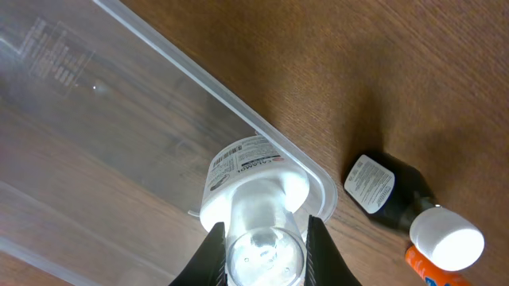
Query: What is the projected distance from the fingertips to the dark bottle at (386, 186) along the approach direction?
[a] 0.085 m
[b] 0.168 m
Result: a
Query: Figure out whether the container at (121, 119) lies left or right of the hand.
[a] left
[b] right
Result: a
Query: Does the TCP fall short of the container at (121, 119) after 0.062 m along its heading?
[a] No
[b] Yes
Result: b
Query: With a tolerance of 0.05 m, is the gripper pointed at the dark bottle at (386, 186)?
[a] Yes
[b] No
Result: b
Query: Give the lateral move that would center the gripper on the white bottle at (257, 185). Answer in meters.
Result: 0.002 m right.
